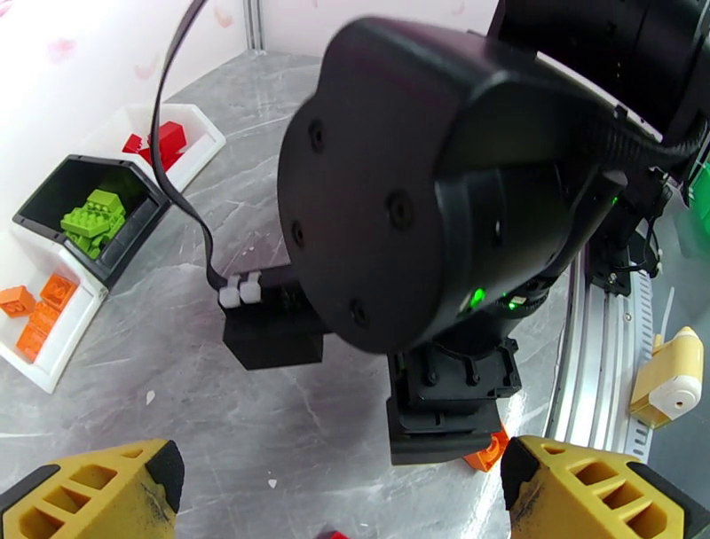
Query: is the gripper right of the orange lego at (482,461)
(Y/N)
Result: N.
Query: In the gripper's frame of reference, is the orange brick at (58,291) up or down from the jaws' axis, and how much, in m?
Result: 0.064 metres down.
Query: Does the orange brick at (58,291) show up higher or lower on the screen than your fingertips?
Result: Higher.
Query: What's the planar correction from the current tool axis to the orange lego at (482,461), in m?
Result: 0.099 metres to the right, 0.140 metres down.
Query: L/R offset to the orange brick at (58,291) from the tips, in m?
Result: 0.307 metres to the left.
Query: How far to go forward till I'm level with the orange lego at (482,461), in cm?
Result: 8.8 centimetres.
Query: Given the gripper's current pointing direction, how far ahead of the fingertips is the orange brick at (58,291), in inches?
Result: 8.2 inches.
